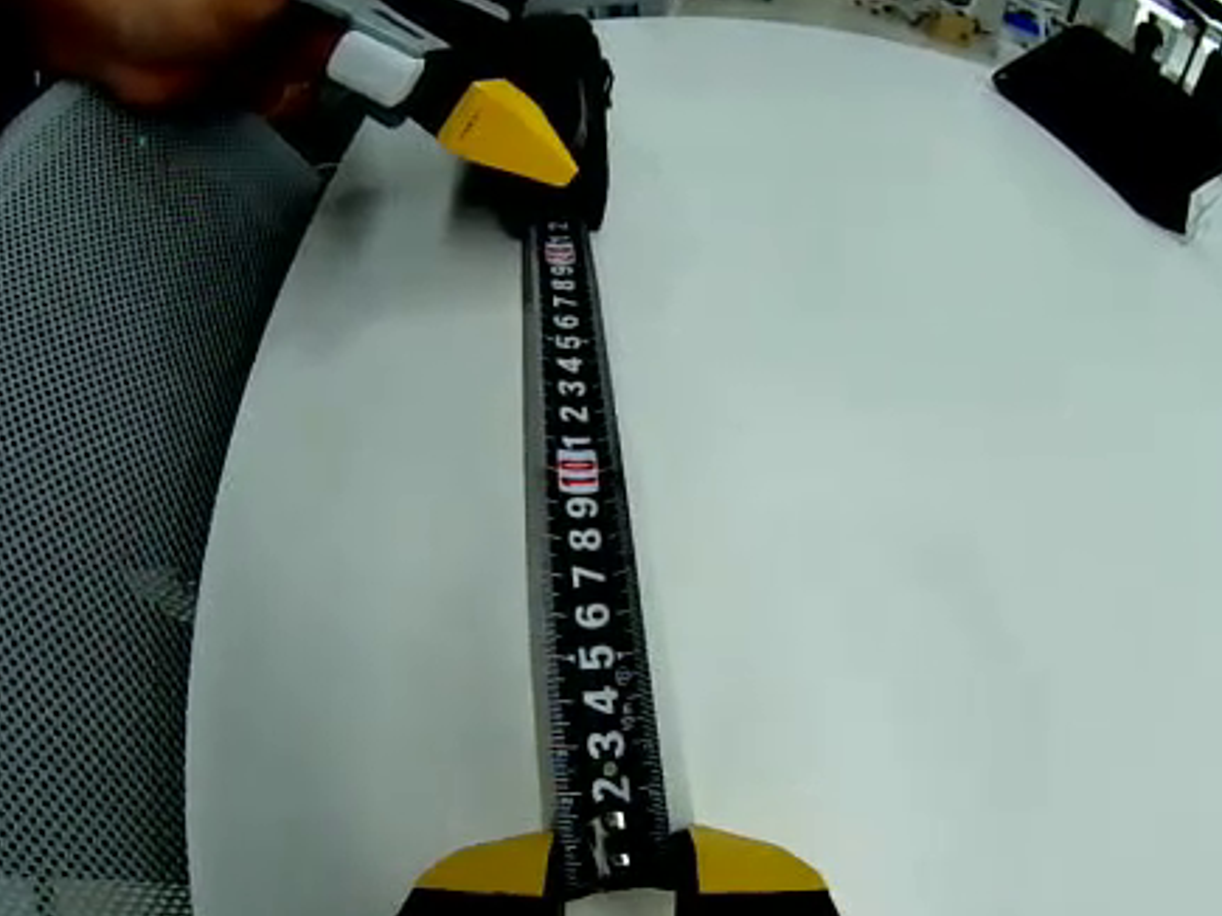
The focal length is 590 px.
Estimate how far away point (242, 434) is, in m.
0.18
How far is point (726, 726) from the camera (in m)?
0.14
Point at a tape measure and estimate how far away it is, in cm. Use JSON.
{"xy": [611, 821], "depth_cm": 10.7}
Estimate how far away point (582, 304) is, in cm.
18.4
